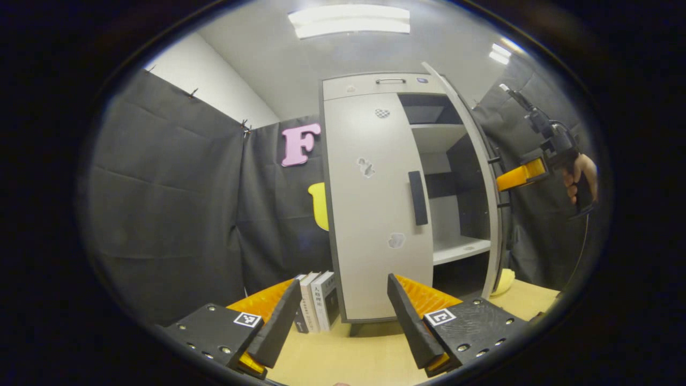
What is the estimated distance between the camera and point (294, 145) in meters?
1.08

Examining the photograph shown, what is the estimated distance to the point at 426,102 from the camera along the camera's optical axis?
1.725 feet

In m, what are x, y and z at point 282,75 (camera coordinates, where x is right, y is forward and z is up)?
(-0.734, 1.551, 1.707)

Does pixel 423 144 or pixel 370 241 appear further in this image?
pixel 423 144

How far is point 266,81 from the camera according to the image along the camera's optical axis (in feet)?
5.23

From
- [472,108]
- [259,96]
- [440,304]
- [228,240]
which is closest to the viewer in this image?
[440,304]

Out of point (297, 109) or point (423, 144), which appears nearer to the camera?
point (423, 144)

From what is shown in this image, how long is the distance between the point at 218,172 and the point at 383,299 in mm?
1097

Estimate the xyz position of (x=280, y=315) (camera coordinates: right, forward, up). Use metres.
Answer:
(-0.039, 0.079, -0.088)

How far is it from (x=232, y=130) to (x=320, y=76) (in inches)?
56.78

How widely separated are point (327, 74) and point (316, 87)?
0.938ft

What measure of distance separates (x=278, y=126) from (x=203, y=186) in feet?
2.41

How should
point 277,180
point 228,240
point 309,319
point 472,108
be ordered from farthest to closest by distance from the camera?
point 277,180 > point 228,240 > point 309,319 > point 472,108

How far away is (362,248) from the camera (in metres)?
0.42

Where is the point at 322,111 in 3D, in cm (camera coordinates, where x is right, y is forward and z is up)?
(-6.3, 51.0, 32.0)

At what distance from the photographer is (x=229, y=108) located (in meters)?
1.25

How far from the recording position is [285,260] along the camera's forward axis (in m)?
0.93

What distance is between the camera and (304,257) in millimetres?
920

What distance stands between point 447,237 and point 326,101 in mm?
801

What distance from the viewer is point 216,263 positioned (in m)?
0.67

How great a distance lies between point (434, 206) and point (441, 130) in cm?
36.5

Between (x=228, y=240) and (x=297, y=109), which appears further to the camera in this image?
(x=297, y=109)

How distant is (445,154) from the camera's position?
0.67 m
